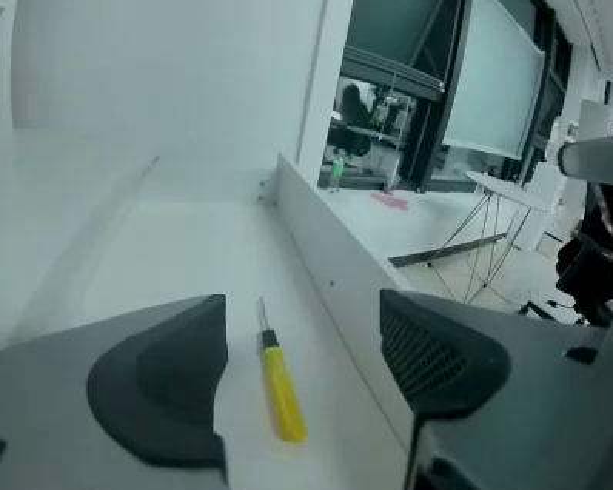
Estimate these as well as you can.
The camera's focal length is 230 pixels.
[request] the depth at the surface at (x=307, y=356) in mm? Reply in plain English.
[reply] Approximately 226 mm.
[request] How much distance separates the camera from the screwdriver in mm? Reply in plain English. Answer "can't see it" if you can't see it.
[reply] About 190 mm from the camera.
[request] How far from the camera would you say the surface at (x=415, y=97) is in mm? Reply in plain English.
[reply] The depth is 1137 mm.
